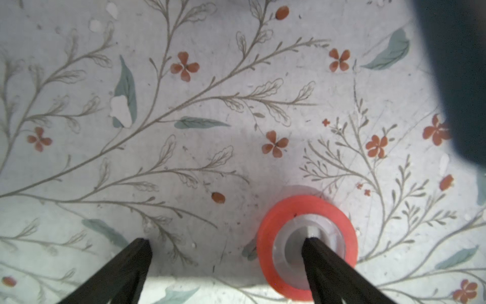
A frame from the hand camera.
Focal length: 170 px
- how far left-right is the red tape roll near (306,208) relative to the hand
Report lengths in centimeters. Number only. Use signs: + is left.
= -4.1
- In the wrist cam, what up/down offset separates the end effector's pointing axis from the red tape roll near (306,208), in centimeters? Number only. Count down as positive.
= -2.0
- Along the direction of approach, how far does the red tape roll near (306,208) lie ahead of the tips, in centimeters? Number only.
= 0.7
